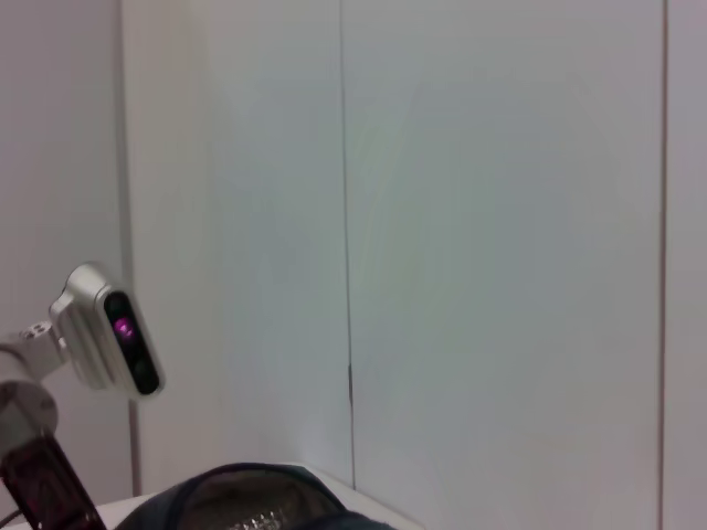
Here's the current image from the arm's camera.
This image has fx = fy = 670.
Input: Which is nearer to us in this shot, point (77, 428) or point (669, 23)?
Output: Point (669, 23).
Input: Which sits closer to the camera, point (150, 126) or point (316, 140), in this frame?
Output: Point (316, 140).
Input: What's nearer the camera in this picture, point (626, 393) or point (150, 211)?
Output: Point (626, 393).
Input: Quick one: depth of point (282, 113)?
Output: 84.0 cm.
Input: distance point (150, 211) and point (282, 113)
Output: 51.3 cm.
